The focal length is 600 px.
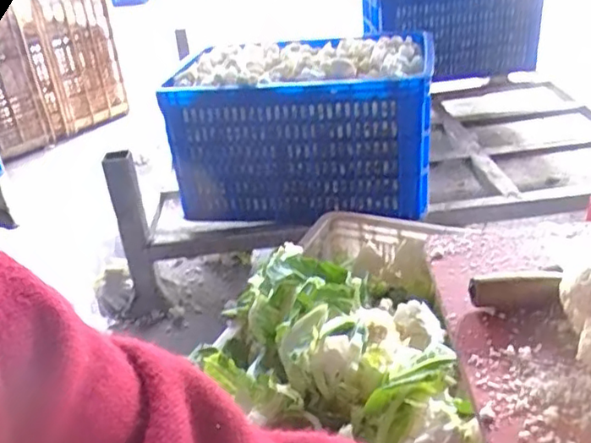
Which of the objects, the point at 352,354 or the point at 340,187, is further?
the point at 340,187

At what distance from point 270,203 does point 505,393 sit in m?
0.78

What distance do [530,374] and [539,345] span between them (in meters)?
0.03

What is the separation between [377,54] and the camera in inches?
48.58

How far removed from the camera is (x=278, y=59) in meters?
1.16

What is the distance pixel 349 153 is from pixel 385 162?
6.9 cm

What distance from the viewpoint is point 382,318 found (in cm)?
72.0

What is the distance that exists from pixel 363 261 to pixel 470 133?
0.88m

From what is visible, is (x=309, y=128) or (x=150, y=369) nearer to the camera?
(x=150, y=369)

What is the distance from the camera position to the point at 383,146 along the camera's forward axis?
1110 mm

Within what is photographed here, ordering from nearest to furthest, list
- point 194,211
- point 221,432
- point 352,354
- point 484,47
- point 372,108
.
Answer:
1. point 221,432
2. point 352,354
3. point 372,108
4. point 194,211
5. point 484,47

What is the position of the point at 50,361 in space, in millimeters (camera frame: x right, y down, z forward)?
(-80, 46, 197)

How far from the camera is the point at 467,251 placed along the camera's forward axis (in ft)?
2.15

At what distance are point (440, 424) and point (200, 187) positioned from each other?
76.7cm

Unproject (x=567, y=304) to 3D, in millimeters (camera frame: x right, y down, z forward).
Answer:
(227, 70, 505)

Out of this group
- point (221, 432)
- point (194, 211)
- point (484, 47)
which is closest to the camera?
point (221, 432)

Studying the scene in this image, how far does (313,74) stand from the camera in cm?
107.1

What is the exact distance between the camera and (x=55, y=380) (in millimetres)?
196

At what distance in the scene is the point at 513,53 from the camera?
2.13m

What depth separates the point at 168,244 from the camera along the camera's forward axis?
1.21 metres

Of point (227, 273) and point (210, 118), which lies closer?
point (210, 118)

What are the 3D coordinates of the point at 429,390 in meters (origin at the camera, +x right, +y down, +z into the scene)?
(0.129, 0.163, 0.584)

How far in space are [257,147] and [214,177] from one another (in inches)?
4.18
